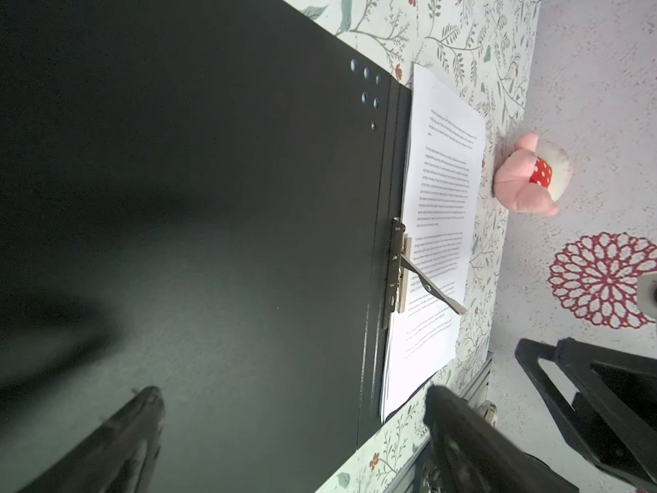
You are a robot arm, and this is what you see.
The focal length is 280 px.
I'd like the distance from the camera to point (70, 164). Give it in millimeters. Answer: 81 millimeters
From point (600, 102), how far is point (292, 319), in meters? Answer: 0.734 meters
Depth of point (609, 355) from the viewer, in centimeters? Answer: 18.8 centimeters
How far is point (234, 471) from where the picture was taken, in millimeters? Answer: 156 millimeters
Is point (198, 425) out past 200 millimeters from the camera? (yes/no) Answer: no
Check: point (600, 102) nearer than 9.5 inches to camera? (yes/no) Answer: no
